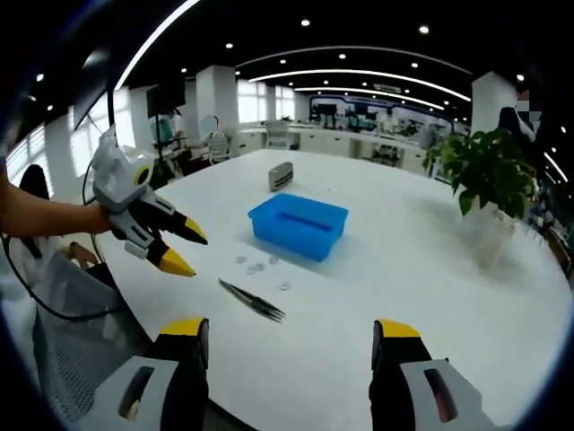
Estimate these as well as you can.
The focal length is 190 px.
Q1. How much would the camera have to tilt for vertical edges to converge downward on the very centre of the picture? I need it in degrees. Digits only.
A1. 60

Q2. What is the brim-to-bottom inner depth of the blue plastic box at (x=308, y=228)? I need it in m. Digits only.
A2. 0.05

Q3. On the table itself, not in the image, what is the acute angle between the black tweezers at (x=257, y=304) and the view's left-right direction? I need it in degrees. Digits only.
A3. 33

